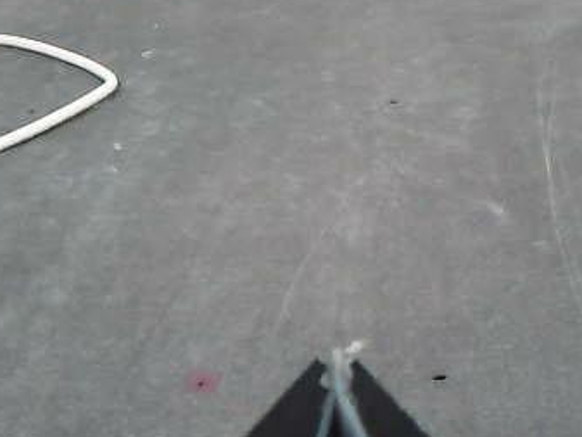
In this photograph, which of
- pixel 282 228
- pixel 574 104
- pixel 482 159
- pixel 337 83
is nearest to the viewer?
pixel 282 228

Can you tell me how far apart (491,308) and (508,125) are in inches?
6.70

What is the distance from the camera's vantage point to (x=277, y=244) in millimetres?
362

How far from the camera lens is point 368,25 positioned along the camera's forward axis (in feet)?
1.969

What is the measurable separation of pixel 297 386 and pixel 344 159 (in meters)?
0.319

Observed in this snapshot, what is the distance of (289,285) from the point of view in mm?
337

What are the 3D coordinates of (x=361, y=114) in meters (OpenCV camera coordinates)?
(0.043, -0.063, 0.472)

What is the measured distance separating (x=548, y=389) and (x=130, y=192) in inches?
9.07

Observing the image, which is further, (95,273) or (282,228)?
(282,228)

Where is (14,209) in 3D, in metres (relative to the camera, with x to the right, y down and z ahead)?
(-0.135, -0.004, 0.396)

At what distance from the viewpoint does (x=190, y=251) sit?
0.361 metres

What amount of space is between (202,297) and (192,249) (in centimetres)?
3.6

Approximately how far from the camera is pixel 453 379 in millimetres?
285

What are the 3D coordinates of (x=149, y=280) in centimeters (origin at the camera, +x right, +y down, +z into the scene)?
(-6.1, 2.7, 34.4)

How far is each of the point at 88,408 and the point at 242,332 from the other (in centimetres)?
6.4

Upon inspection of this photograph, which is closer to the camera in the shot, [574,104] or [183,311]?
[183,311]

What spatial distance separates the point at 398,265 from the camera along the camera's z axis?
0.345 m

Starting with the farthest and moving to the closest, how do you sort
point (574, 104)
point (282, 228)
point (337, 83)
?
point (337, 83) > point (574, 104) > point (282, 228)

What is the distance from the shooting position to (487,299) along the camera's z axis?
322 mm

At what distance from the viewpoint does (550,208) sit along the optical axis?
376 mm

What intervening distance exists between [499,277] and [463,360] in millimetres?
55

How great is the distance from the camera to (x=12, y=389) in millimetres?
294

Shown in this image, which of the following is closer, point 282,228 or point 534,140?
point 282,228
